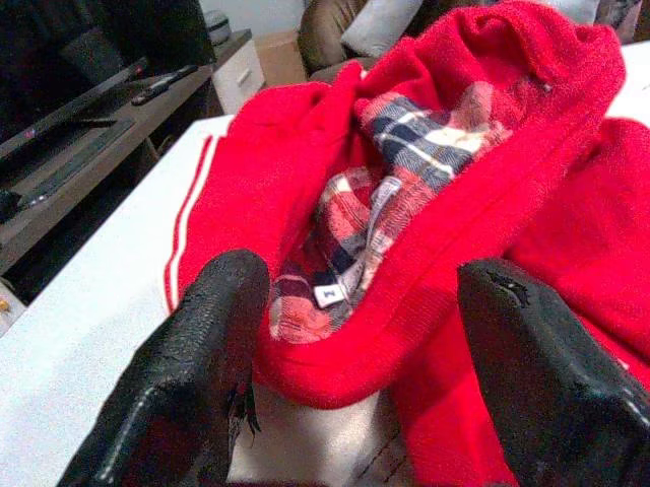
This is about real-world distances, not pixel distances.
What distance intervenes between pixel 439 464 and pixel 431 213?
3.16 inches

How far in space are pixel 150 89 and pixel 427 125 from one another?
1.14 meters

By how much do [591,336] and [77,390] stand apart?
29.5 centimetres

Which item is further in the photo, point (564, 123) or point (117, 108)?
point (117, 108)

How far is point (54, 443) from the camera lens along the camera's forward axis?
238 mm

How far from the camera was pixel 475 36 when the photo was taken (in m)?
0.17

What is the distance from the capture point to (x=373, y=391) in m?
0.13

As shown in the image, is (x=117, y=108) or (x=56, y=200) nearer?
(x=56, y=200)

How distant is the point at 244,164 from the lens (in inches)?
7.63

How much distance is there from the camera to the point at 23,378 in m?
0.29

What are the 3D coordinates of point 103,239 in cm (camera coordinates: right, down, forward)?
(-22.6, -0.5, 41.6)

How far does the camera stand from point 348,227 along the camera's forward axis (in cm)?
18.5

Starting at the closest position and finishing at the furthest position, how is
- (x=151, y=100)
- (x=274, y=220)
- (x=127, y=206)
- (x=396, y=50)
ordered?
(x=274, y=220), (x=396, y=50), (x=127, y=206), (x=151, y=100)

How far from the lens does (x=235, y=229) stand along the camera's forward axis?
156 mm

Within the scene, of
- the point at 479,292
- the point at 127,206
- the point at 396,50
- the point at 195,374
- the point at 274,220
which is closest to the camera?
the point at 195,374

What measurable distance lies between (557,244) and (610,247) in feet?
0.06

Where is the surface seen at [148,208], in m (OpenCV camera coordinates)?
(-0.193, -0.039, 0.446)

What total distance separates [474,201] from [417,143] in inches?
1.48

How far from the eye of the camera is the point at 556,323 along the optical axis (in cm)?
6.8

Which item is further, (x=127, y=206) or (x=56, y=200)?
(x=56, y=200)

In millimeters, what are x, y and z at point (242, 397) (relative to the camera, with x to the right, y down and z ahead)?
(-17, 31, 83)

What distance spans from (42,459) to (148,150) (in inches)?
35.82

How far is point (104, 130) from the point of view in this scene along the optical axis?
98.8 cm
